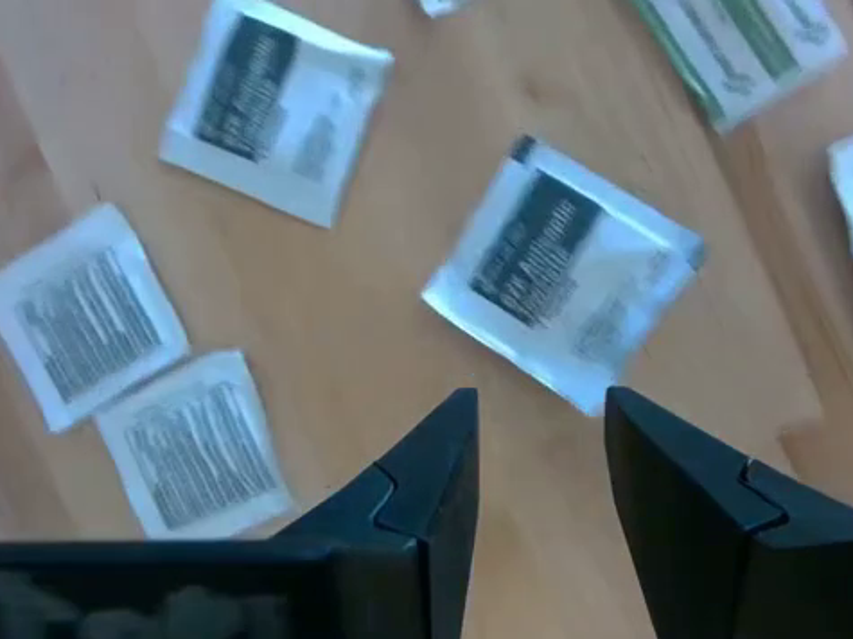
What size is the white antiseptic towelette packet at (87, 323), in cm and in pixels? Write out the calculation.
True size ≈ 5.1 cm
Edge pixels: (39, 246), (127, 386)
Size in pixels = √((127 - 39)² + (386 - 246)²) = 165 px
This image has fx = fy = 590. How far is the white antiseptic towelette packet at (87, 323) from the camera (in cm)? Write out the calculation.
Distance = focal length · true size / size in pixels = 590 · 5.1 / 165 = 18.2 cm
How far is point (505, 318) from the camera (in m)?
0.158
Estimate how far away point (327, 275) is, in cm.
16.6
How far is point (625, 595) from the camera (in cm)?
16.0
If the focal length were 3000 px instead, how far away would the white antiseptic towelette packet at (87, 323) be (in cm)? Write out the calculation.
Distance = focal length · true size / size in pixels = 3000 · 5.1 / 165 = 92.7 cm
